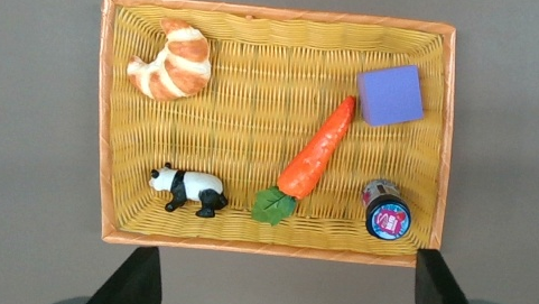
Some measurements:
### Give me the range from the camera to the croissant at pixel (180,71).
~49.4 cm

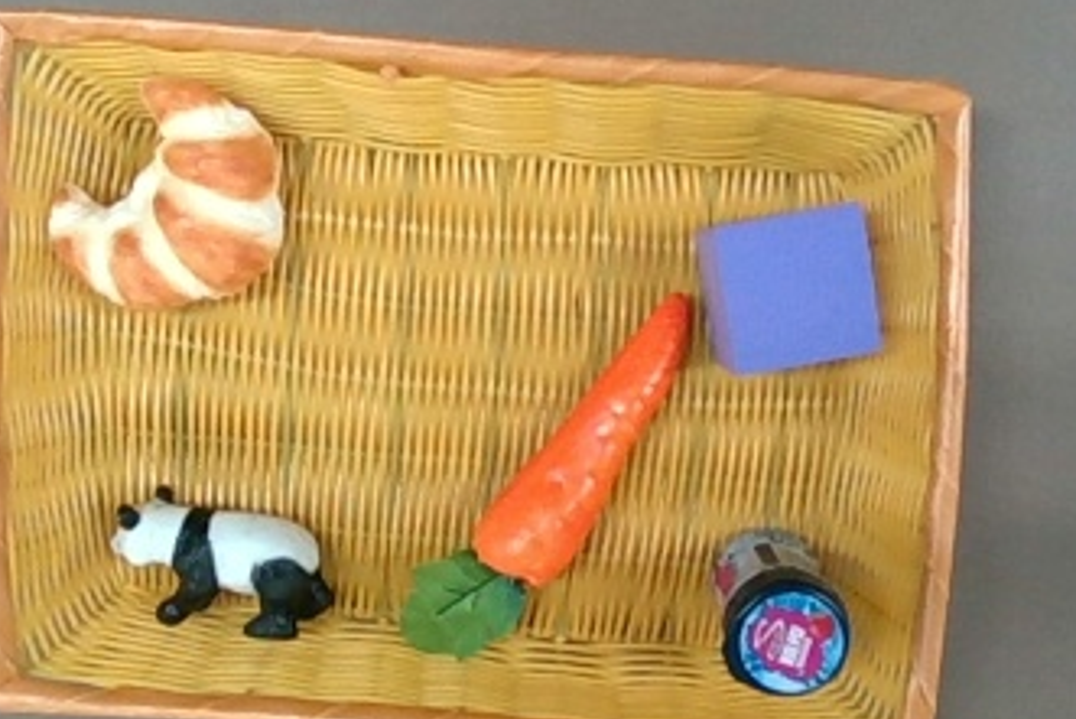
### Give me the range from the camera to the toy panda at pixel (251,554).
~53.9 cm

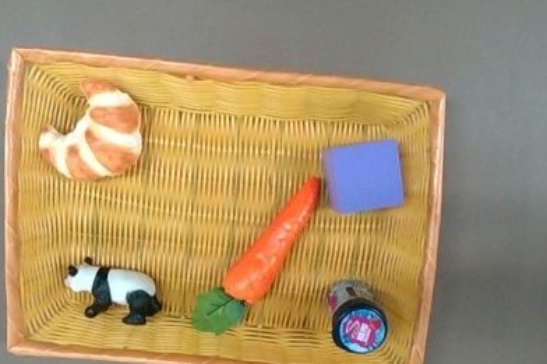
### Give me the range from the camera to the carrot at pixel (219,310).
~52.8 cm

